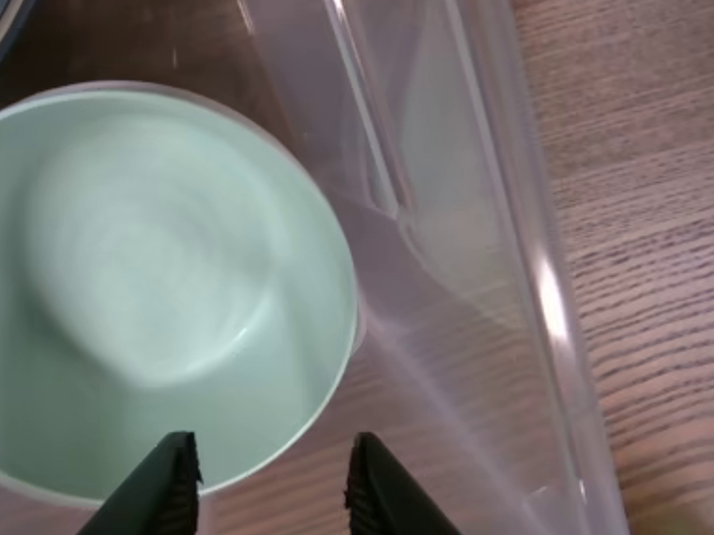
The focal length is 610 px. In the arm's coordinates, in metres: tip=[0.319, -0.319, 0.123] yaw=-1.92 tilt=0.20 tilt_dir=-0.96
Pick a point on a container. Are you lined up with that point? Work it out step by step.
Container: pixel (320, 14)
Spot straight below the gripper: (236, 247)
Gap right in the picture ≈ 0.029 m
Gap up in the picture ≈ 0.075 m
Picture right, in the arm's axes = (cos(yaw), sin(yaw)) = (cos(-1.92), sin(-1.92)) = (-0.342, -0.940)
Picture up, in the arm's axes = (-sin(yaw), cos(yaw)) = (0.940, -0.342)
Move = gap right × picture right + gap up × picture up = 0.029 × (-0.342, -0.940) + 0.075 × (0.940, -0.342) = (0.061, -0.053) m
Goal = tip + move = (0.319, -0.319) + (0.061, -0.053) = (0.380, -0.372) m
Length of the move = √(0.061² + (-0.053)²) = 0.081 m
Lined up (within 0.02 m)? 0.081 ≥ 0.02, so no
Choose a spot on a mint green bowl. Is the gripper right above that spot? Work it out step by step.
Mint green bowl: pixel (116, 302)
Spot straight below the gripper: (236, 247)
Gap right in the picture ≈ -0.042 m
Gap up in the picture ≈ -0.020 m
Picture right, in the arm's axes = (cos(yaw), sin(yaw)) = (cos(-1.92), sin(-1.92)) = (-0.342, -0.940)
Picture up, in the arm's axes = (-sin(yaw), cos(yaw)) = (0.940, -0.342)
Move = gap right × picture right + gap up × picture up = -0.042 × (-0.342, -0.940) + (-0.020) × (0.940, -0.342) = (-0.004, 0.046) m
Goal = tip + move = (0.319, -0.319) + (-0.004, 0.046) = (0.315, -0.273) m
Length of the move = √((-0.004)² + 0.046²) = 0.046 m
Lined up (within 0.02 m)? 0.046 ≥ 0.02, so no
